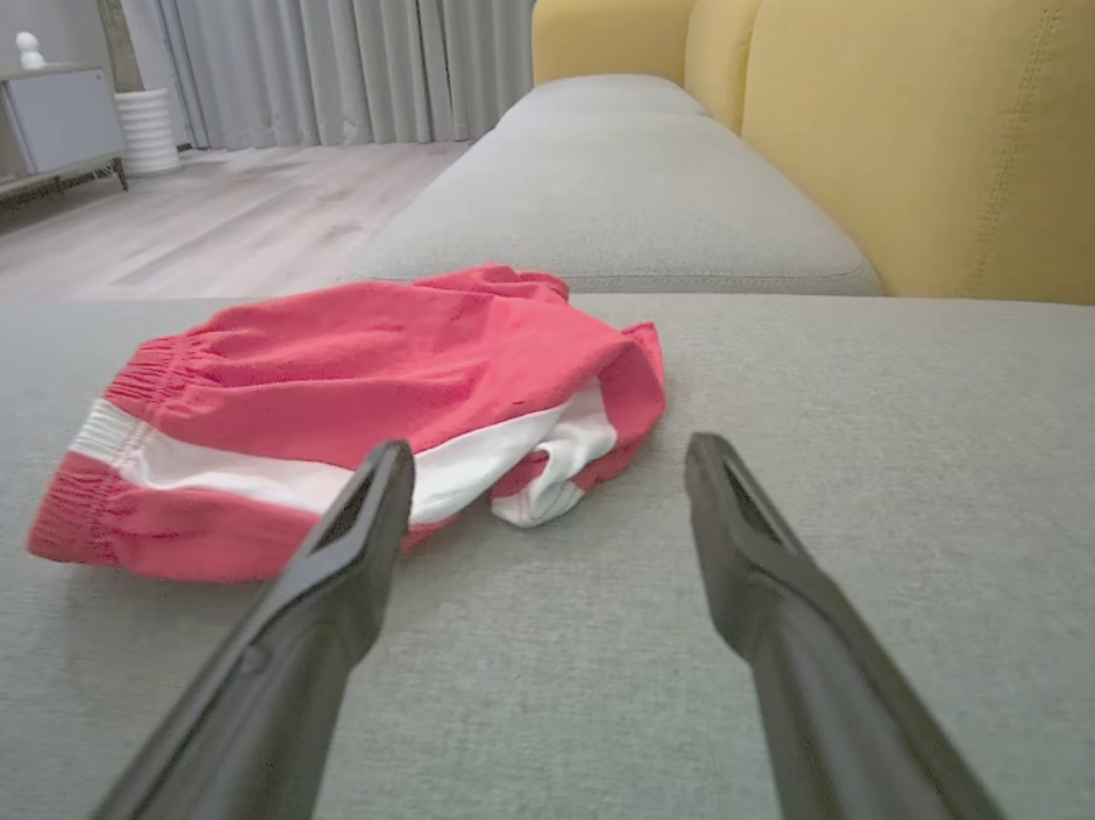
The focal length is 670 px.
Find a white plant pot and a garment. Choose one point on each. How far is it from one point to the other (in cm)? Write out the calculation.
White plant pot: at (142, 109), depth ≈ 299.5 cm
Garment: at (457, 361), depth ≈ 30.0 cm
Offset across the image ≈ 221.2 cm
Depth offset = 299.5 - 30.0 = 269.5 cm
Straight-line distance = √(offset across the image² + depth offset²) = √(221.2² + 269.5²) = 348.7 cm
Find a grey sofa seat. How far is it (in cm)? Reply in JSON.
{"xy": [1091, 497], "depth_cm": 25.8}
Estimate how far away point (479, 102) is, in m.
3.62
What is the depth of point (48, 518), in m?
0.20
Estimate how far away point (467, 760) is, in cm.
18.3
